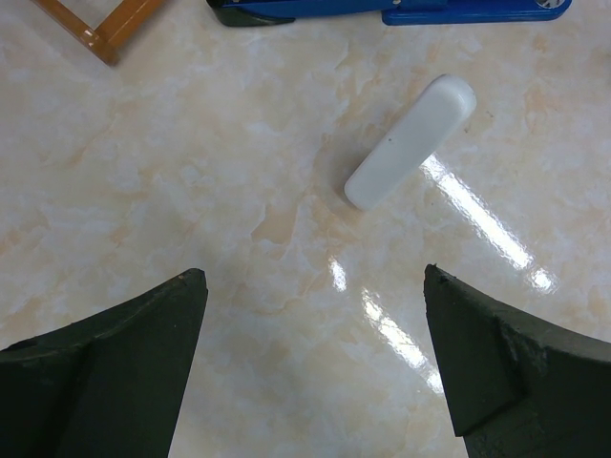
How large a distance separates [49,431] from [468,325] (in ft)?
0.324

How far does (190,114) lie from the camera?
0.299 m

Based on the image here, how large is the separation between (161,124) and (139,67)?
0.171 ft

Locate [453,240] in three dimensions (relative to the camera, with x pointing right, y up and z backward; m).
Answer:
(0.112, -0.009, -0.291)

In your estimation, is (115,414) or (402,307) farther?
(402,307)

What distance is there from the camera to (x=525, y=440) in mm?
76

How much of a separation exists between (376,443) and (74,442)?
25.8cm

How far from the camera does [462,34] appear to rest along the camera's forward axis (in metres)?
0.303

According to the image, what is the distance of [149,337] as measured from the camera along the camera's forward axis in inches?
3.95

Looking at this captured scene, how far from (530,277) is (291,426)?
0.712 feet

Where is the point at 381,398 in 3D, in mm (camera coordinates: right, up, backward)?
(54, -129, -282)

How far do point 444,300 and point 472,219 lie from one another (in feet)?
0.625

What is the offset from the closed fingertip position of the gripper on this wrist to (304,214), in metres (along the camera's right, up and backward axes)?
(-0.006, 0.031, -0.143)

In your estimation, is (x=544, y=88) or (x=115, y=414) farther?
(x=544, y=88)

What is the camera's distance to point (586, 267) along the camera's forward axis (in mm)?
289

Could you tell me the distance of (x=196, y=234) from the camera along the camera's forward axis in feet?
0.957

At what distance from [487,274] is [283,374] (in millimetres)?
176

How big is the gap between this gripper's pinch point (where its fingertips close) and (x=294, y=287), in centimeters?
14.2

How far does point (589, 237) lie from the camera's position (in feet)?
0.954

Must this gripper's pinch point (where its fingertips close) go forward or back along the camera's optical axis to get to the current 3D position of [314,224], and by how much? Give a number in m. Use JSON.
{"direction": "forward", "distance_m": 0.143}

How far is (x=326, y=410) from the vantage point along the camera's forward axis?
282 millimetres

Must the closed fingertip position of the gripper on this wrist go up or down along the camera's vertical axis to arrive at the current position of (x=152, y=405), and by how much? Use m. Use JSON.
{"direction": "down", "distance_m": 0.029}

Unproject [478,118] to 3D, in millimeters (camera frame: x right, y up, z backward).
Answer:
(135, 89, -298)

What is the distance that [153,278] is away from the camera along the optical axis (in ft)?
0.949

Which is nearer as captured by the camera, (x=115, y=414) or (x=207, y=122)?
(x=115, y=414)
